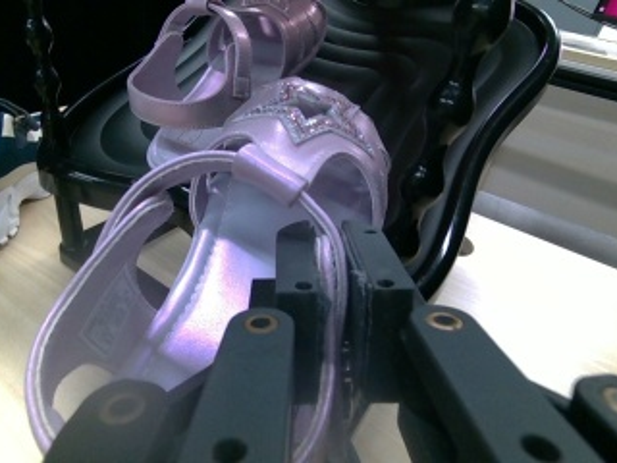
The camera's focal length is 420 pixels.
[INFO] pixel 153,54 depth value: 24 cm
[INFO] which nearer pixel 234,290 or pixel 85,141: pixel 234,290
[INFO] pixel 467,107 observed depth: 14 cm
